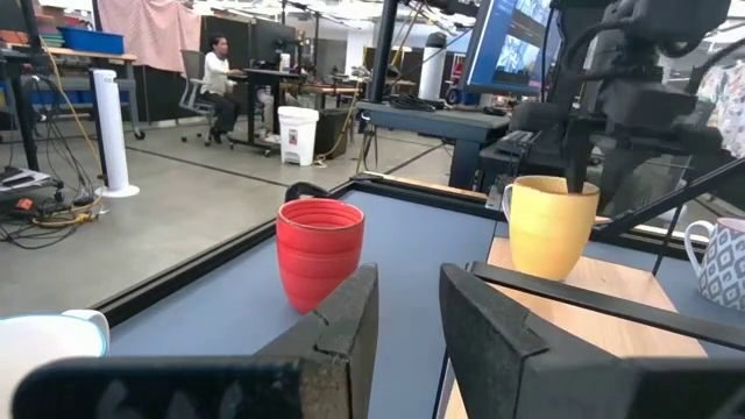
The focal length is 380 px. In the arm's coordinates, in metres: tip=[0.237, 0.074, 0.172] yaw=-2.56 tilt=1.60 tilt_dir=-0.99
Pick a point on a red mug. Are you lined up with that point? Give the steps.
Red mug: at (306, 232)
Spot straight below the gripper: below the picture
Error right in the picture ≈ -0.066 m
Error up in the picture ≈ 0.230 m
Picture right, in the arm's axes = (cos(yaw), sin(yaw)) = (cos(-2.56), sin(-2.56)) = (-0.836, -0.549)
Picture up, in the arm's axes = (-sin(yaw), cos(yaw)) = (0.549, -0.836)
Move = error right × picture right + error up × picture up = -0.066 × (-0.836, -0.549) + 0.230 × (0.549, -0.836) = (0.181, -0.156) m
Goal = tip + move = (0.237, 0.074) + (0.181, -0.156) = (0.418, -0.082) m
Length of the move = √(0.181² + (-0.156)²) = 0.239 m
Lined up (within 0.02 m)? 0.239 ≥ 0.02, so no
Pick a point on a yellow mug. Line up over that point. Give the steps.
Yellow mug: at (550, 214)
Spot straight below the gripper: below the picture
Error right in the picture ≈ 0.178 m
Error up in the picture ≈ 0.272 m
Picture right, in the arm's axes = (cos(yaw), sin(yaw)) = (cos(-2.56), sin(-2.56)) = (-0.836, -0.549)
Picture up, in the arm's axes = (-sin(yaw), cos(yaw)) = (0.549, -0.836)
Move = error right × picture right + error up × picture up = 0.178 × (-0.836, -0.549) + 0.272 × (0.549, -0.836) = (0.001, -0.325) m
Goal = tip + move = (0.237, 0.074) + (0.001, -0.325) = (0.238, -0.251) m
Length of the move = √(0.001² + (-0.325)²) = 0.325 m
Lined up before moving (within 0.02 m)? 0.325 ≥ 0.02, so no
